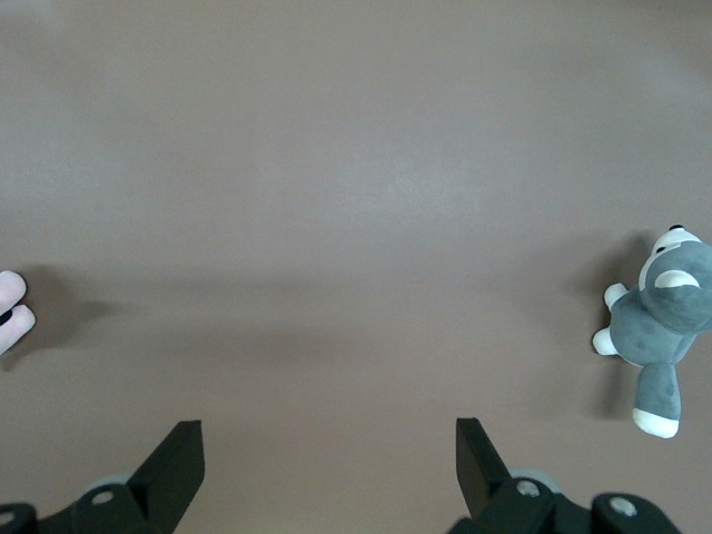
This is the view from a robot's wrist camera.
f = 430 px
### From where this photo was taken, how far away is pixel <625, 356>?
60.8 cm

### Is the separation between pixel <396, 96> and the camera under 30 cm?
no

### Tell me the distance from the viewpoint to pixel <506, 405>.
66.3 cm

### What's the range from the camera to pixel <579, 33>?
61.5 cm

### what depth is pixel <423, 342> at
64.8 cm

